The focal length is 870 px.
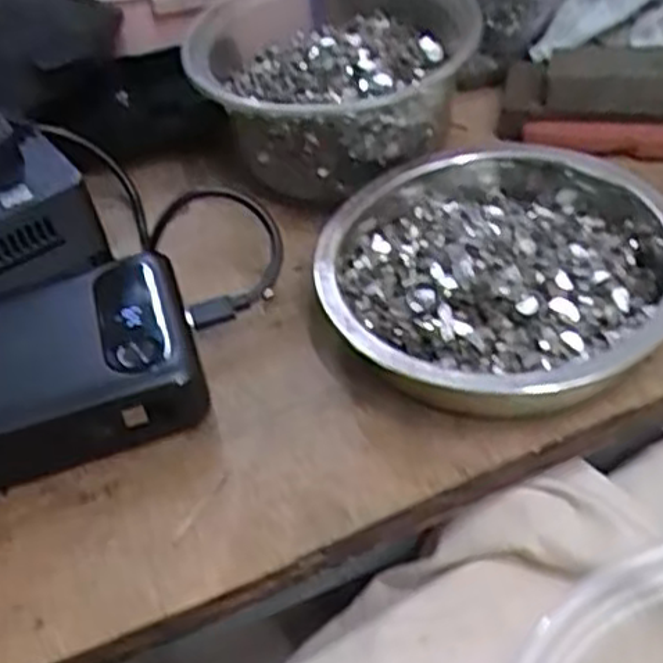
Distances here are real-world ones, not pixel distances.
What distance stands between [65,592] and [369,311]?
12.7 centimetres

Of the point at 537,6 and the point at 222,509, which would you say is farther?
the point at 537,6

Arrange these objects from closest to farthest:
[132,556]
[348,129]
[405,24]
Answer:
[132,556] < [348,129] < [405,24]

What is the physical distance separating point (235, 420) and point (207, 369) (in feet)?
0.101

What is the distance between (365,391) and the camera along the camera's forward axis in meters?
0.296

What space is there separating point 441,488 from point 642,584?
0.069 meters

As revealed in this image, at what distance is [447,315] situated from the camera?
0.271m

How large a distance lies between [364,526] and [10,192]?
0.185m

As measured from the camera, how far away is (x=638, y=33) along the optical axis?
36.7 cm

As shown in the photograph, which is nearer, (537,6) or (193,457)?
(193,457)

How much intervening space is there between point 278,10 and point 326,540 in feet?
0.822

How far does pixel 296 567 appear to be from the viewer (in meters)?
0.253

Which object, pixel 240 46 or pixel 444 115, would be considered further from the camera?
pixel 240 46

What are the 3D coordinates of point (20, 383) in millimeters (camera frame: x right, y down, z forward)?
(-100, 17, 281)

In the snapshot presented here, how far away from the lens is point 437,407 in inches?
10.73

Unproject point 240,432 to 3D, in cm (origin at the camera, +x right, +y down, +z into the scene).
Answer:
(-3.0, 3.3, 28.6)

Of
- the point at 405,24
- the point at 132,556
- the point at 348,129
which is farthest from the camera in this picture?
the point at 405,24

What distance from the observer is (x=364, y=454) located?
27.5 centimetres

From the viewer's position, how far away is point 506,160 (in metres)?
0.333

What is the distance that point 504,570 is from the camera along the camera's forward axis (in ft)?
0.893

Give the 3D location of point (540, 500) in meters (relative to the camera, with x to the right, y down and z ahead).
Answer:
(0.067, 0.054, 0.275)

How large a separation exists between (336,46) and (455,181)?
69mm

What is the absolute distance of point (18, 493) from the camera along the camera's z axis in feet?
0.920
